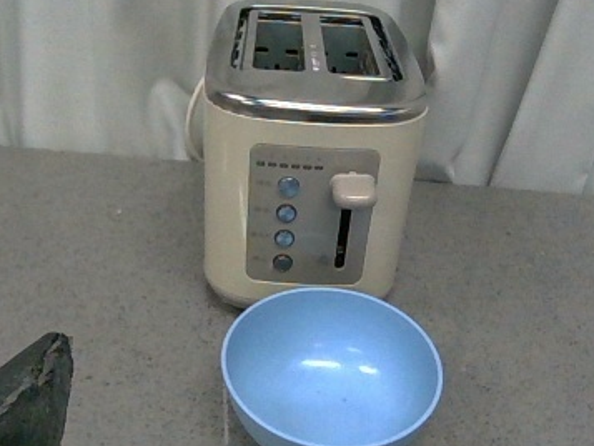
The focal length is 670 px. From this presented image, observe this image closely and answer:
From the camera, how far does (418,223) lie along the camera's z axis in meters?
0.66

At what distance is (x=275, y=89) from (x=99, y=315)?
0.733 feet

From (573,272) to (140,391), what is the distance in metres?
0.40

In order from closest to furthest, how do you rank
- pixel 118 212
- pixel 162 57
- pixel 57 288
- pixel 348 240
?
pixel 348 240, pixel 57 288, pixel 118 212, pixel 162 57

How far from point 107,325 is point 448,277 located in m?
0.29

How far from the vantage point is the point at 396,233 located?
484 millimetres

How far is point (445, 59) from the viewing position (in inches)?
24.68

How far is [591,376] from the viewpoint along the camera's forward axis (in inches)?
19.27

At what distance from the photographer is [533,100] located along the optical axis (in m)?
0.66

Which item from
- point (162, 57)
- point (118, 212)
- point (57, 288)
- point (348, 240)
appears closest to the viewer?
point (348, 240)

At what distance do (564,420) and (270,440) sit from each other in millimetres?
215

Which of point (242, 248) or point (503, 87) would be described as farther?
point (503, 87)

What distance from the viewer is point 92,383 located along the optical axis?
1.464 ft

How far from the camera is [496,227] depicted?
666 mm

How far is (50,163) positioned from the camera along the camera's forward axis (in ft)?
2.35

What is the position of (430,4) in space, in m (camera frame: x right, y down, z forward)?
(0.126, -0.207, 0.637)

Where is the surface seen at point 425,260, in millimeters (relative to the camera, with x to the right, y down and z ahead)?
(116, 34, 606)

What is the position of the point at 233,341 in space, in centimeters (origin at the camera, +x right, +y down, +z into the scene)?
(-4.0, 7.5, 41.6)

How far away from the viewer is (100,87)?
2.276 feet

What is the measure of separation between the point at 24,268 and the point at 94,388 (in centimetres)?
16.1

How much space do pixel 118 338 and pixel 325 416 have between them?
0.16 meters

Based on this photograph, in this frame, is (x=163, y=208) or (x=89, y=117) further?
(x=89, y=117)
